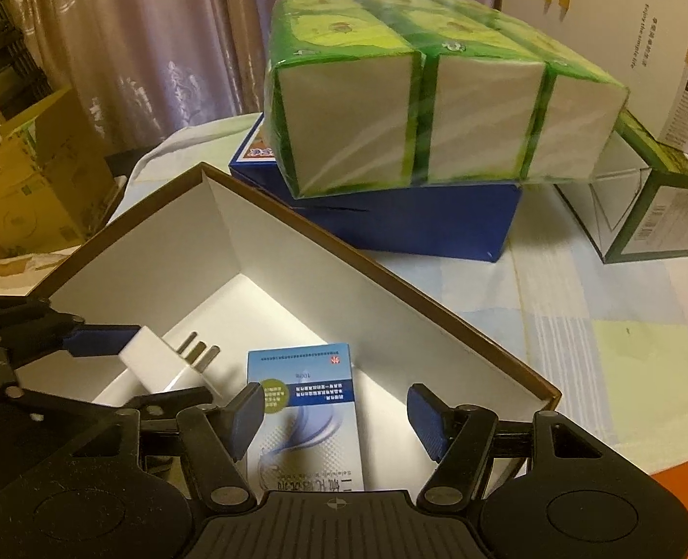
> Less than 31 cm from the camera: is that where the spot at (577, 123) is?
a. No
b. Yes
b.
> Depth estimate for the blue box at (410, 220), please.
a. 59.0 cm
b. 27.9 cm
b.
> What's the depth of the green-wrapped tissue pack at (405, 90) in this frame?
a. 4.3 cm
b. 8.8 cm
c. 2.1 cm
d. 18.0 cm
d.
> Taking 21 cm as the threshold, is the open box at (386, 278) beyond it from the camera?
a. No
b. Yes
a.
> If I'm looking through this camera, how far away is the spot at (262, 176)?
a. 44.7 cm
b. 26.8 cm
b.
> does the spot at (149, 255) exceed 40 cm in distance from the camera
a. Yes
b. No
b.
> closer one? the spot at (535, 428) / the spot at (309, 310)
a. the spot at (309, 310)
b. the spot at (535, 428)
b.
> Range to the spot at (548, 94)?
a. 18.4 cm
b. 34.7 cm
a.
